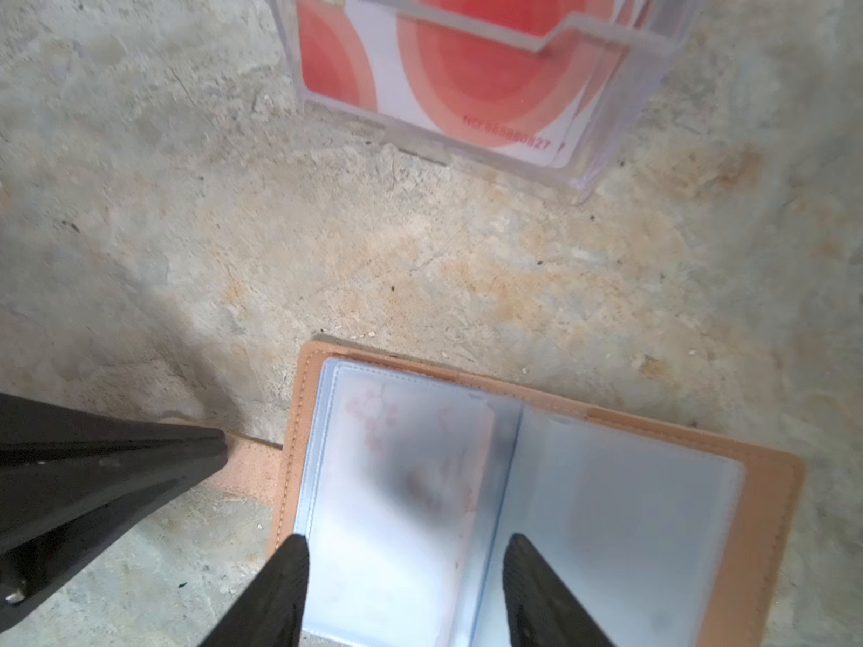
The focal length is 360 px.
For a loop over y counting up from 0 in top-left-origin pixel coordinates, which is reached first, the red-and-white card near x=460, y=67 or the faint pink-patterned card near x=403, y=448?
the red-and-white card
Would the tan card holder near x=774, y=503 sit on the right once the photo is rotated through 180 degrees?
no
